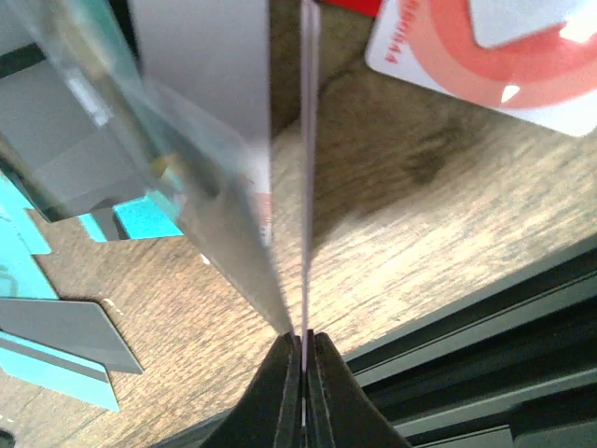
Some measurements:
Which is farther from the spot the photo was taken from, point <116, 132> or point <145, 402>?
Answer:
point <145, 402>
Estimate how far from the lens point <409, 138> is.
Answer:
0.094 m
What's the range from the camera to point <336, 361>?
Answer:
0.075 m
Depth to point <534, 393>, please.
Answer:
0.129 m
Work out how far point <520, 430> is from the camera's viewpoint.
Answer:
0.130 m
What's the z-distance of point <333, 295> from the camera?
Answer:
0.131 m
